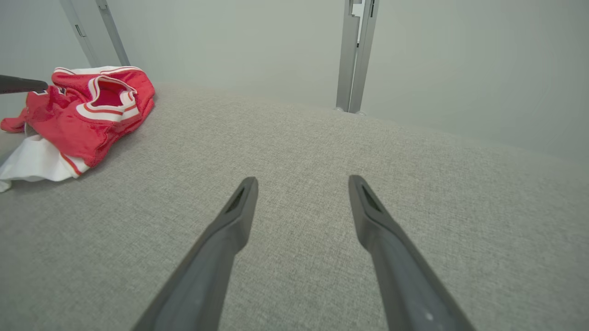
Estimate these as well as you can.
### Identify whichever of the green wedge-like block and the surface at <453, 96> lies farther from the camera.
Green wedge-like block not visible

### From this vantage point, how far off is the surface at <407, 283>?
About 0.061 m

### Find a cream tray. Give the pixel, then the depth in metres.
Not found

### Point to the cloth.
<302, 182>

### Range to the surface at <238, 37>?
About 0.696 m

